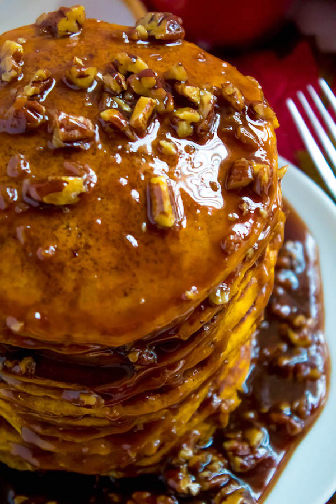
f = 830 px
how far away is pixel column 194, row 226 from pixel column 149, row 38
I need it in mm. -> about 79 mm
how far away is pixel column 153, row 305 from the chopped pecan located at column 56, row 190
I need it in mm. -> about 44 mm
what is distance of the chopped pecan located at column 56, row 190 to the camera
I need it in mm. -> about 240 mm
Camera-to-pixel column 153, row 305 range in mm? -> about 241 mm
